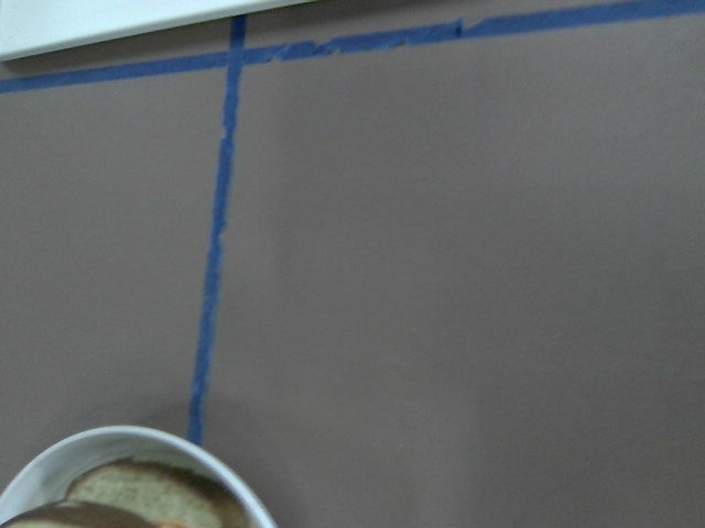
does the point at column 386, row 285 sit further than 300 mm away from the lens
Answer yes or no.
no
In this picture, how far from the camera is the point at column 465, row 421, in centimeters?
23.3 cm.
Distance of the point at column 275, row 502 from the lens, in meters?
It's 0.254 m away.
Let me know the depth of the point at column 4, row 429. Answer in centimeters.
The depth is 31.1 cm.
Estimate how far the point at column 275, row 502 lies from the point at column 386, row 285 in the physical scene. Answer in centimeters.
The distance is about 12.2 cm.
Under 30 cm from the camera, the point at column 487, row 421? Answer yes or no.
yes
